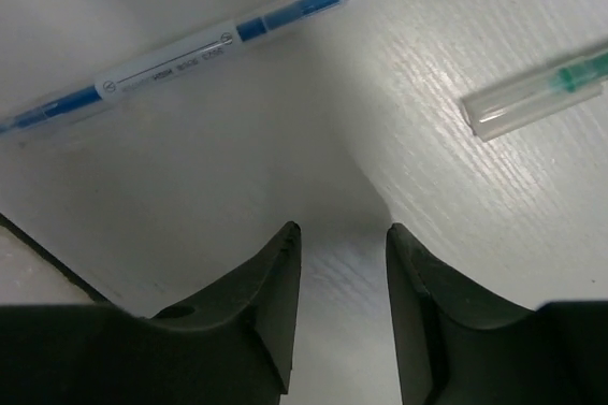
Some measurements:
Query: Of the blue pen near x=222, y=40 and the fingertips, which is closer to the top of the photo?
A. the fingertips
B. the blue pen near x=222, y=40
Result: B. the blue pen near x=222, y=40
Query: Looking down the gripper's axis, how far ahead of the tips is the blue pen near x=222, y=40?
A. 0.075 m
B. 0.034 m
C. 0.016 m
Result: B. 0.034 m
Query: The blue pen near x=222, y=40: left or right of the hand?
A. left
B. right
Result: A. left
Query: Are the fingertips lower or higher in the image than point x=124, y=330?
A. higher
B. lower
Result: A. higher
